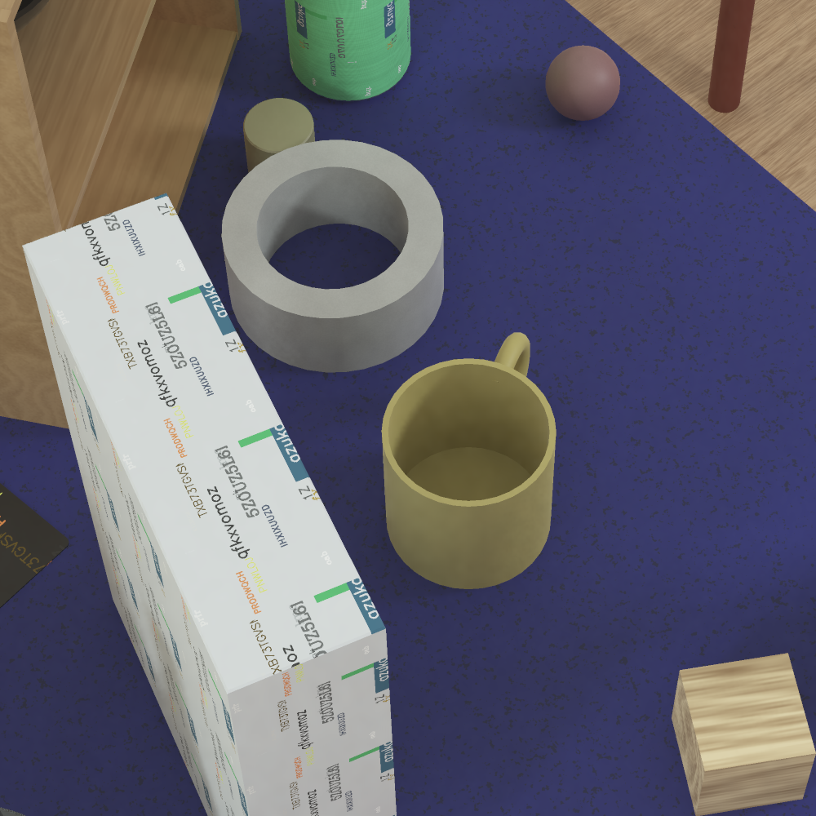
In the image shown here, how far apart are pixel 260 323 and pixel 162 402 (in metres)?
0.34

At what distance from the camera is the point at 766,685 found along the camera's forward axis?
3.544ft

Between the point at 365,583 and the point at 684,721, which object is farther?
the point at 365,583

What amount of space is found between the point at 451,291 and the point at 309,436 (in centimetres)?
11.2

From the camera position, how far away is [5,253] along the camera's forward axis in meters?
1.10

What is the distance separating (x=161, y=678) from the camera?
1.06m

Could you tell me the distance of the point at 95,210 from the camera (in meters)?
1.28

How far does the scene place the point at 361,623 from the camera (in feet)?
2.74

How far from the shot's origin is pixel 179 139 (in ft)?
4.29

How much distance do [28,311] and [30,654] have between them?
0.16 metres

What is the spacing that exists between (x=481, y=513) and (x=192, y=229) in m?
0.27

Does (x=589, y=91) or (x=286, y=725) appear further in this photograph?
(x=589, y=91)

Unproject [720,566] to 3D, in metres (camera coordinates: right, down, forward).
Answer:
(0.149, 0.076, 1.169)

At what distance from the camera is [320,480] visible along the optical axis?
119.8cm

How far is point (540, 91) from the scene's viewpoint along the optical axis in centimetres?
132.7

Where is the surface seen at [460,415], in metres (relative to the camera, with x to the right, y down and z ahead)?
(0.025, 0.004, 1.177)
